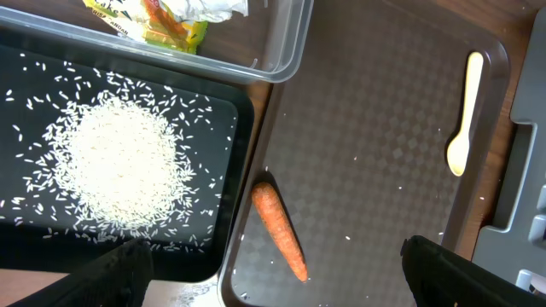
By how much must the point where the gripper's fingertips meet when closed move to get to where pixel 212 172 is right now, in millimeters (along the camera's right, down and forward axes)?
(-64, -14, 197)

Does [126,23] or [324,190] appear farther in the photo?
[324,190]

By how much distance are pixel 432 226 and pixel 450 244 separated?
42 millimetres

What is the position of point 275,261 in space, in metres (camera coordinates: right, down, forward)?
(0.000, 0.124, 0.320)

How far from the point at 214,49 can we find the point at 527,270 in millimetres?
447

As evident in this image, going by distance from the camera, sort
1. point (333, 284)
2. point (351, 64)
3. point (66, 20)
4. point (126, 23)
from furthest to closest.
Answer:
point (333, 284) > point (351, 64) > point (66, 20) > point (126, 23)

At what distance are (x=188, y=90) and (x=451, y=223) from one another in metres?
0.379

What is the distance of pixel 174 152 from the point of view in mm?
281

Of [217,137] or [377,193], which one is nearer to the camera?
[217,137]

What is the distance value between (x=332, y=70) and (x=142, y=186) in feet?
0.781

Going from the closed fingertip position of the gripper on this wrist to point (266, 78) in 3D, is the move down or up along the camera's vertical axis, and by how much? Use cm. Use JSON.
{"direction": "up", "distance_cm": 8.8}

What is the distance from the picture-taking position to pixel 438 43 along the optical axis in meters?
0.345

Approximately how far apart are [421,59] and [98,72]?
1.174 feet

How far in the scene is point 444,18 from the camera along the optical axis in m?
0.342

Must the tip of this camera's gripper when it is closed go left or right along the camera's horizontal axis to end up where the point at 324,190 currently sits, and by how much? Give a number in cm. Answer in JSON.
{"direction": "right", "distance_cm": 5.9}

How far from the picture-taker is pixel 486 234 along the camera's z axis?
38.3 cm

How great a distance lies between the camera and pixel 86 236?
0.268 meters

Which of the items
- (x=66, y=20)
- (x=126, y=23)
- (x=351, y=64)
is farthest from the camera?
(x=351, y=64)

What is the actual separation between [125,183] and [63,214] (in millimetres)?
62

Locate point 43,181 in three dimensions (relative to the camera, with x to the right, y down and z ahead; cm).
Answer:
(-21.5, 2.5, 25.5)

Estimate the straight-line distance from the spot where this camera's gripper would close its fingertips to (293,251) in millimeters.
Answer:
235

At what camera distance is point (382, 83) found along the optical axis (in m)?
0.331

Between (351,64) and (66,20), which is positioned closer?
(66,20)

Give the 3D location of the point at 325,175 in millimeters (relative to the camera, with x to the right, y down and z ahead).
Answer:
(59, 25, 324)

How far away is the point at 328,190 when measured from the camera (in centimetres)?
32.7

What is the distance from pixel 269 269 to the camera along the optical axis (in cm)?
31.9

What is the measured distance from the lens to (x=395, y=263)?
362mm
